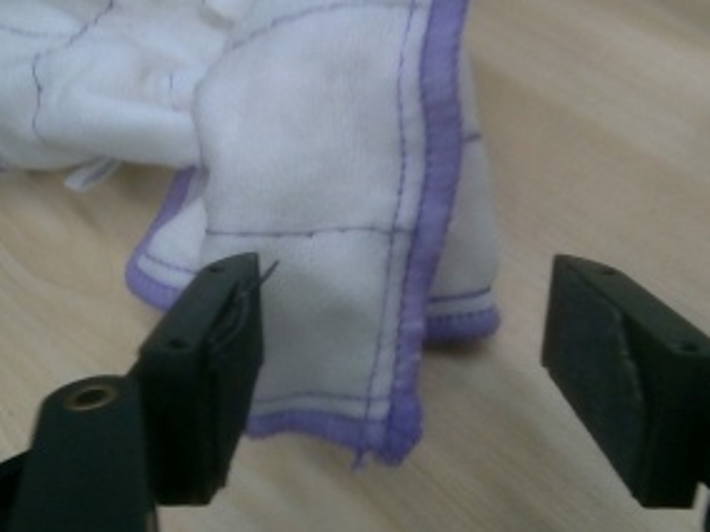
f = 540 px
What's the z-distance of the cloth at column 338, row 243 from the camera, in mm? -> About 112 millimetres
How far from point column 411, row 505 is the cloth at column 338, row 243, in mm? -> About 62 millimetres
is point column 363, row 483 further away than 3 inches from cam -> Yep
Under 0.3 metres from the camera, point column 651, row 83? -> Yep
